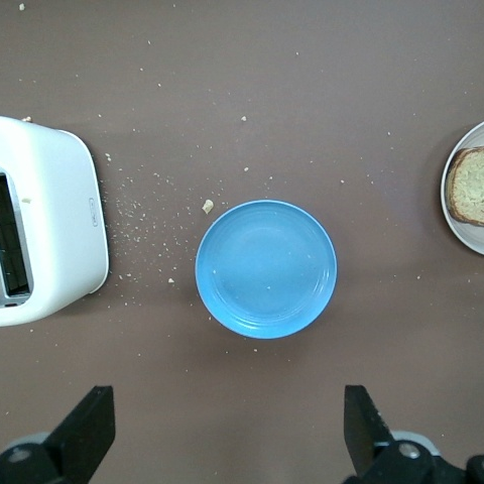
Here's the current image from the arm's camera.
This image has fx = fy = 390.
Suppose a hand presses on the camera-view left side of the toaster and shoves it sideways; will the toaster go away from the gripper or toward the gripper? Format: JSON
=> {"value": "toward the gripper"}
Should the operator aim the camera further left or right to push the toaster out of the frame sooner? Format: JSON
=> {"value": "right"}
